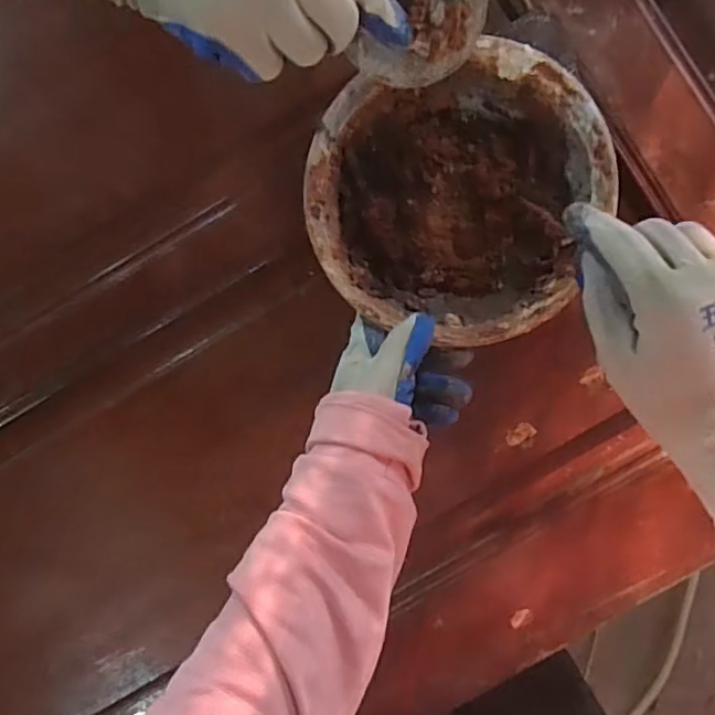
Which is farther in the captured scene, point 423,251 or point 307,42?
point 423,251

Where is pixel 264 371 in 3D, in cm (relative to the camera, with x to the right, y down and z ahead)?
(-7.7, 1.1, 52.9)

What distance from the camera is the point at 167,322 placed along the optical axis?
0.528m

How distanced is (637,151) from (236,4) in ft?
1.126

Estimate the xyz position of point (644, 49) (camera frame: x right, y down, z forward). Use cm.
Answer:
(22.8, -24.5, 49.6)

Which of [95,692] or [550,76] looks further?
[95,692]

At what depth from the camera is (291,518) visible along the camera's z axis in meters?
0.348

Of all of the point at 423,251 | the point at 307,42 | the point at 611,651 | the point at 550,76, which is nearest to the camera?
the point at 307,42

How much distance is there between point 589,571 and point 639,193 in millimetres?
299

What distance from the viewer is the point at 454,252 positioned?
0.508 m

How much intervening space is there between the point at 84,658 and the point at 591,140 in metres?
0.560

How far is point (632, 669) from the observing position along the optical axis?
1.175 meters

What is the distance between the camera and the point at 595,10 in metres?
0.497

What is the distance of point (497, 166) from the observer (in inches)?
18.67

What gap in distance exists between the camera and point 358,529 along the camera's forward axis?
1.160 feet

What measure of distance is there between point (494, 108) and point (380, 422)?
0.888ft

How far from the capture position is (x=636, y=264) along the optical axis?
0.307m

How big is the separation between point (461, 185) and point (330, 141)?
4.43 inches

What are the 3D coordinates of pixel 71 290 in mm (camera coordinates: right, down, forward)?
(-239, -56, 531)

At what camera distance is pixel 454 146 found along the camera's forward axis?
48.7 cm

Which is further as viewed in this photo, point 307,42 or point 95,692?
point 95,692

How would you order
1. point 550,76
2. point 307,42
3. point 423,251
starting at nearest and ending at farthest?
point 307,42
point 550,76
point 423,251

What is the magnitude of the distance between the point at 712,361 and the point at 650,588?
0.901 ft
